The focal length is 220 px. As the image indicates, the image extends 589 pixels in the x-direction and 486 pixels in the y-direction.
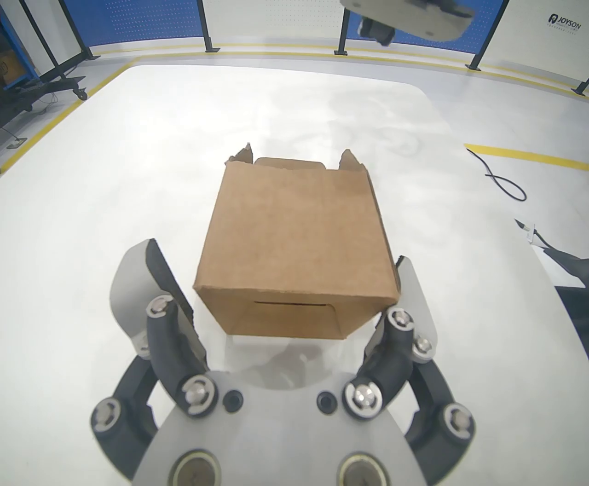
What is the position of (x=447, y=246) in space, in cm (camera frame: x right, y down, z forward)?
(15.5, 0.0, 20.0)

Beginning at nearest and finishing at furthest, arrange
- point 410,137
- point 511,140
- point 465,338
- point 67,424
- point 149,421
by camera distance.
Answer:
point 149,421
point 67,424
point 465,338
point 410,137
point 511,140

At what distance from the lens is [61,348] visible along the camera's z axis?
138mm

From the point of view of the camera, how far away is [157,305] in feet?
0.258

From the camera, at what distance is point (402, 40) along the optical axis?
7.156 ft

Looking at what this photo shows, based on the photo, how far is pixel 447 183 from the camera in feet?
0.828

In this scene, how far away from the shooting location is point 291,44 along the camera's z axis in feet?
7.528

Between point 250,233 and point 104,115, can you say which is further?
point 104,115

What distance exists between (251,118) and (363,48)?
2.942 metres

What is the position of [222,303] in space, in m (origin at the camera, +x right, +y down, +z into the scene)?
(-0.026, 0.024, 0.095)

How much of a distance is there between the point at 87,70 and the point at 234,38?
1.668 m

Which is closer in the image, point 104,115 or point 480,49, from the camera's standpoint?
point 104,115

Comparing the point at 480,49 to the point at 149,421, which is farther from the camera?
the point at 480,49

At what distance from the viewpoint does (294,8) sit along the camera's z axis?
202.4 cm

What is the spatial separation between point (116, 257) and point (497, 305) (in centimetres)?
31.6

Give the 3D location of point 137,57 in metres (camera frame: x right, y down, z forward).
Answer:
(-1.657, -2.190, 2.356)

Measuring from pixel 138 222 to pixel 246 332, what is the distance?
0.149 m

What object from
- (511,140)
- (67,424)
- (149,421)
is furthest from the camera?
(511,140)

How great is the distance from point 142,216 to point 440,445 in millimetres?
246

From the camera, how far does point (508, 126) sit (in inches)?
59.16

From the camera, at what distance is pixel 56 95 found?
6.011ft

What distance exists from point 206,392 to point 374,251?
77 millimetres

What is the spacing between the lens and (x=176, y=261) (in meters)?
0.180
